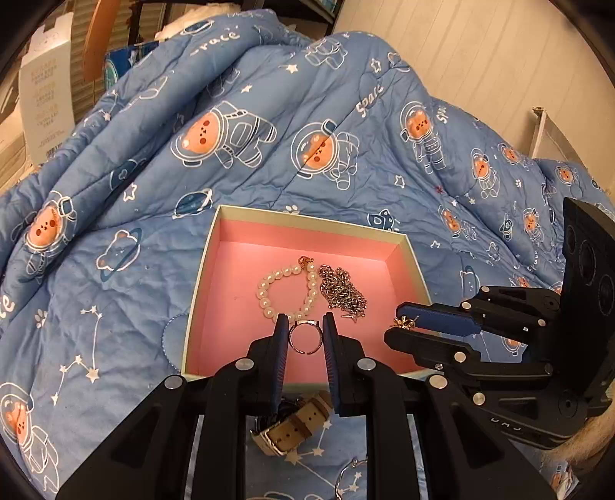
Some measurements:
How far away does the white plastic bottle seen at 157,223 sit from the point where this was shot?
not in this picture

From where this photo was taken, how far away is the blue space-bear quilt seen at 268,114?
approximately 22 centimeters

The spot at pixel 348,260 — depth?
approximately 26 centimeters

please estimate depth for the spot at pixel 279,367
approximately 8 centimeters

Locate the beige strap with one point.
295,427

